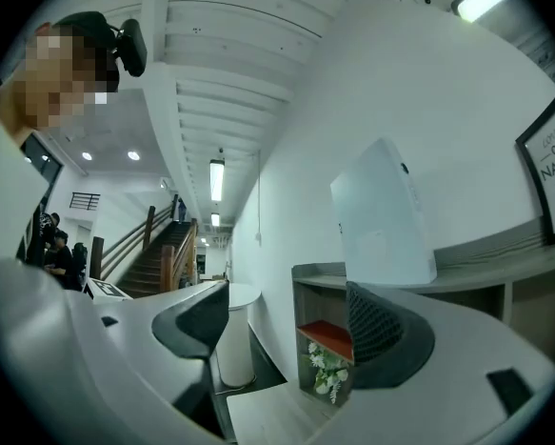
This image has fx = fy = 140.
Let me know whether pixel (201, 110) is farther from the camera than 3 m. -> No.
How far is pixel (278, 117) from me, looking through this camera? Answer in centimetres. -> 132.8
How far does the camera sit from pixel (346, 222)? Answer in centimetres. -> 40.3
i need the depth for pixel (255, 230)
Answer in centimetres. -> 178.8
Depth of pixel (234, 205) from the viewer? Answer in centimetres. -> 378.6
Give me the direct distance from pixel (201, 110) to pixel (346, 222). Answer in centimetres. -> 187.0
